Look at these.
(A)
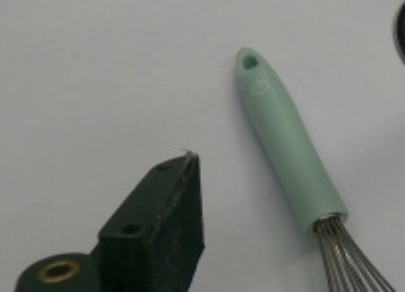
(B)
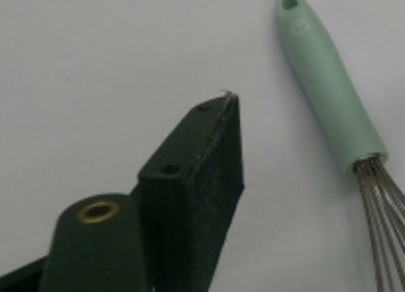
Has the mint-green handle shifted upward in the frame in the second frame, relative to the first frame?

yes

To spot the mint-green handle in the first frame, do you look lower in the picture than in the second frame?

yes

